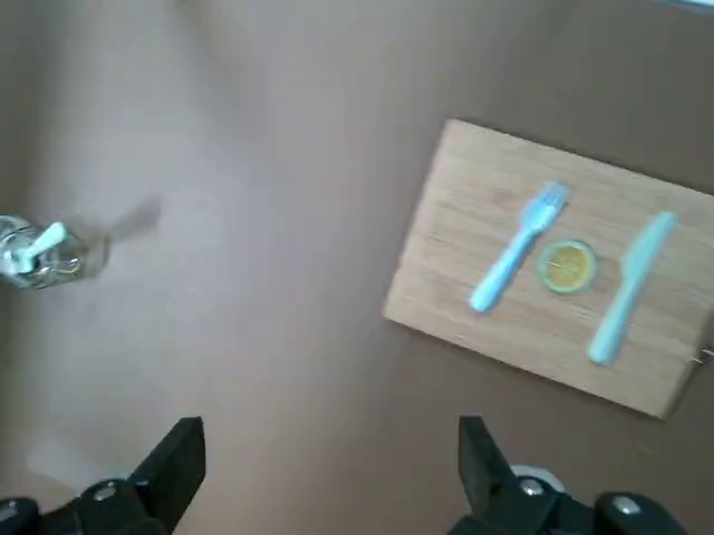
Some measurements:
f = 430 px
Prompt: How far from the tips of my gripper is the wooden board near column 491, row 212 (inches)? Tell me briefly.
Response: It measures 15.0 inches.

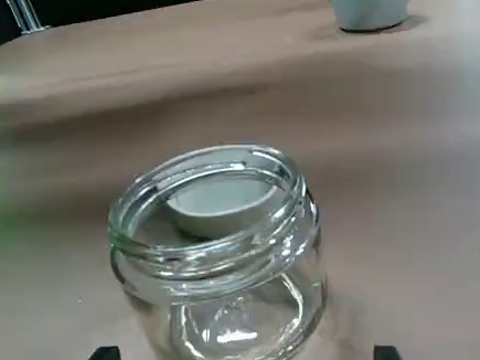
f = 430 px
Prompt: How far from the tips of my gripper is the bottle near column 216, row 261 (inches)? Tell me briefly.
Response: It measures 1.5 inches.

